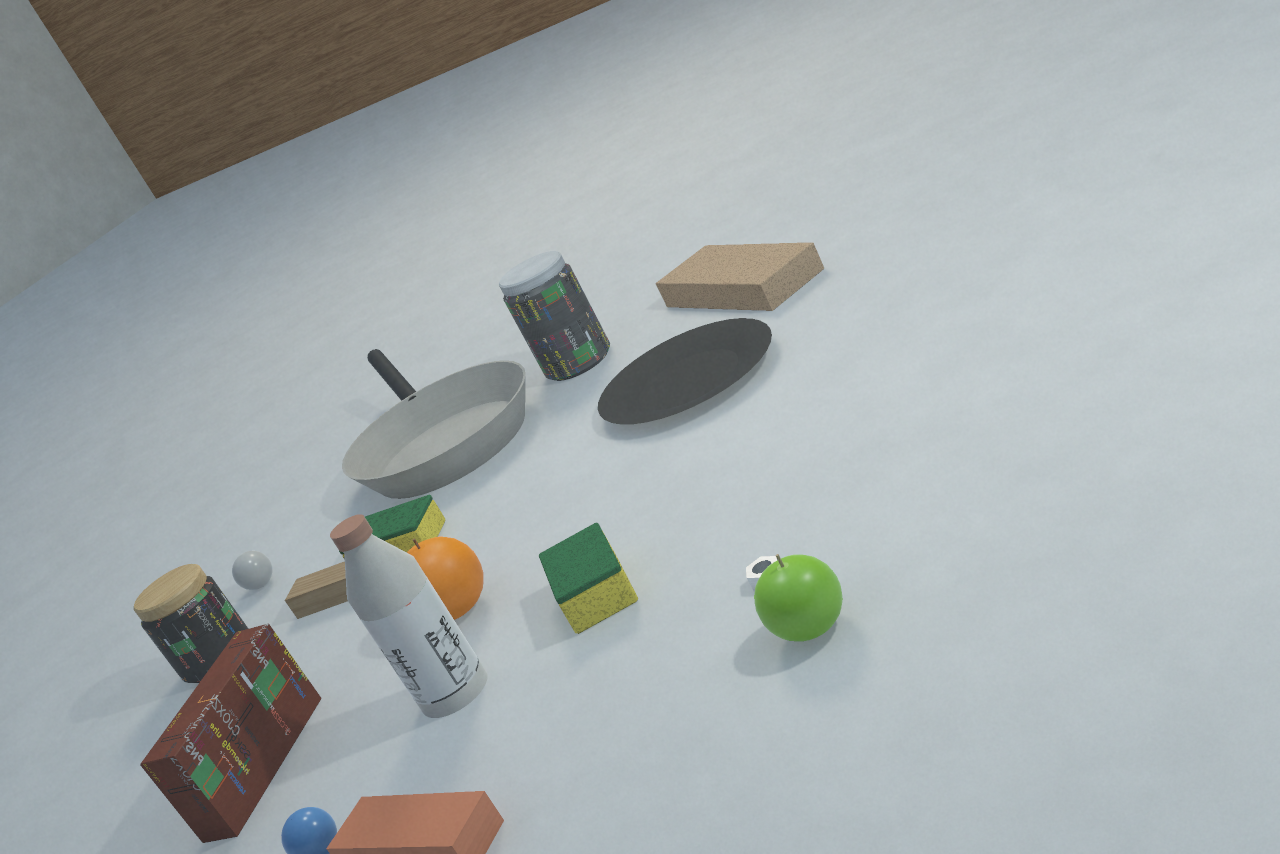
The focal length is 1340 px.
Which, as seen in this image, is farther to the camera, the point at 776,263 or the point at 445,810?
the point at 776,263

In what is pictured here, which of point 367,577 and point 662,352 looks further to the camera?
point 662,352

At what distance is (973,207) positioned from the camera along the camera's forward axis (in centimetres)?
148.9

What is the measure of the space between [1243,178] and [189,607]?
1085mm

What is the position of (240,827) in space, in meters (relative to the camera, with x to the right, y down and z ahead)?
(-0.318, 0.318, 1.062)

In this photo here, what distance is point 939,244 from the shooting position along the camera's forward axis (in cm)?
144.3

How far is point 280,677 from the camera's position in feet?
3.770

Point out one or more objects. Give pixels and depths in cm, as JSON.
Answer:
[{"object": "jar", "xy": [188, 620], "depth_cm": 129.4}]

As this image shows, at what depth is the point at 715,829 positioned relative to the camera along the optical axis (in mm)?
823

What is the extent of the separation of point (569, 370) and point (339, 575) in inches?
15.35

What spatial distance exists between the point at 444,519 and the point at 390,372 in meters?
0.387

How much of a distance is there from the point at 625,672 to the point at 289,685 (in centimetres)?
32.8

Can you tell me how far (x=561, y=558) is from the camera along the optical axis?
112.9cm

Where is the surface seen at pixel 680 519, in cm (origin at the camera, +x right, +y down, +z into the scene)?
(3.6, 8.2, 117.8)

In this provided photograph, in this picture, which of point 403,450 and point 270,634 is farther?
point 403,450

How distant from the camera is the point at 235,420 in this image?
6.834ft

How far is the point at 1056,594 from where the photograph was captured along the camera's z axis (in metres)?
0.869

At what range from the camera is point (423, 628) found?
1.043 metres
